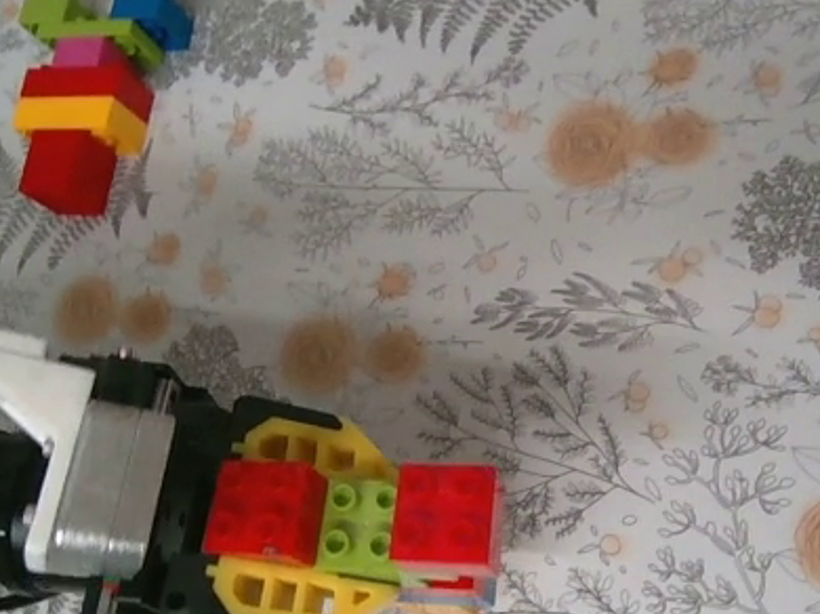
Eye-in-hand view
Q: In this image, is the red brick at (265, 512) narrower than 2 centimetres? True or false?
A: False.
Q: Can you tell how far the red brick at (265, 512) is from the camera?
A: Approximately 27 centimetres.
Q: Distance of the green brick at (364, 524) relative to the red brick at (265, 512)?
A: Approximately 3 centimetres.
